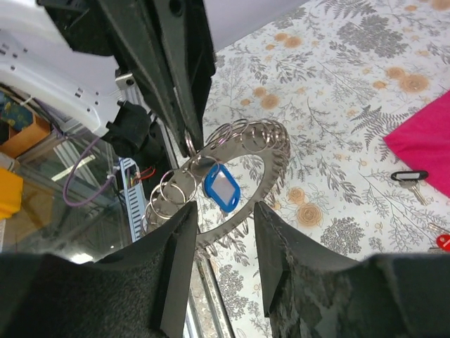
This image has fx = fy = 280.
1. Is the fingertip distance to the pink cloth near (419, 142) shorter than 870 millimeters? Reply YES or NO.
YES
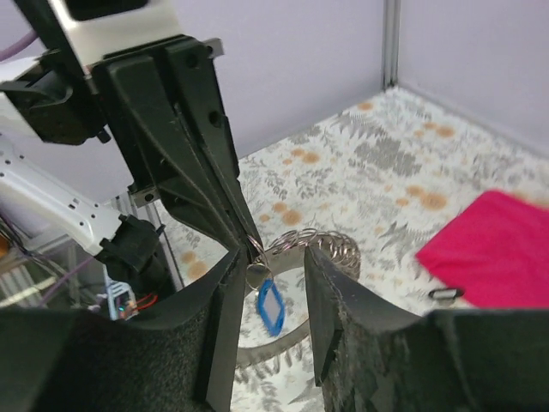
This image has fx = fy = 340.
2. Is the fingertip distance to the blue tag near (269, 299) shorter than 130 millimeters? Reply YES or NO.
YES
